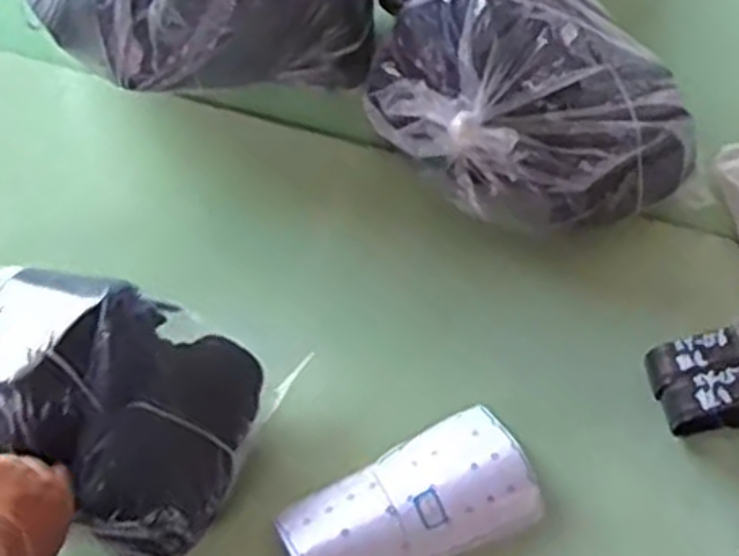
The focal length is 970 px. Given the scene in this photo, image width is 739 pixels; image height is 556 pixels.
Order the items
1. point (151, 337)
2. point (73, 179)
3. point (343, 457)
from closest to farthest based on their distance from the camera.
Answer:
point (151, 337) → point (343, 457) → point (73, 179)

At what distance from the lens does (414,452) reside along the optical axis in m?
0.798

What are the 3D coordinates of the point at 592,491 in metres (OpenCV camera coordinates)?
(0.180, 0.173, 0.794)

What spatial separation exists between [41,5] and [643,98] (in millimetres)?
537

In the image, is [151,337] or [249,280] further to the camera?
[249,280]

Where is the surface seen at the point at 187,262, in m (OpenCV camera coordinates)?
(-0.171, -0.015, 0.909)

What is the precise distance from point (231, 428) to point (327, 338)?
0.155 metres

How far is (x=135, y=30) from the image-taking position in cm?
81.7

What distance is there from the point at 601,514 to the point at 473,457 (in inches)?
4.38

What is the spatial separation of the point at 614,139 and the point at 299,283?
12.49 inches

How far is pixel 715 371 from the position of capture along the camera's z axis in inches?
31.05

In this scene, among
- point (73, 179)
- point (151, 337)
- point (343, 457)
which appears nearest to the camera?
point (151, 337)

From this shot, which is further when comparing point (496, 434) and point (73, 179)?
point (73, 179)

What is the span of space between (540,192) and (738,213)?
0.678 feet

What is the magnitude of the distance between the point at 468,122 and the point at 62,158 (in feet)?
1.273

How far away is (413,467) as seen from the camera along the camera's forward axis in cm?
78.8

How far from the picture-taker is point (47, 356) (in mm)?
711

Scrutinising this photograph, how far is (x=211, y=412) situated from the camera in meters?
0.769

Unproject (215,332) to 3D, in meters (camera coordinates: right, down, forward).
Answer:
(-0.125, 0.044, 0.786)

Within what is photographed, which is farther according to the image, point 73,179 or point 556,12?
point 73,179

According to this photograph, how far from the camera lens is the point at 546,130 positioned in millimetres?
824

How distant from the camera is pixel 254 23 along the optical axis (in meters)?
0.803

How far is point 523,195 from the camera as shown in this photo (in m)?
0.873
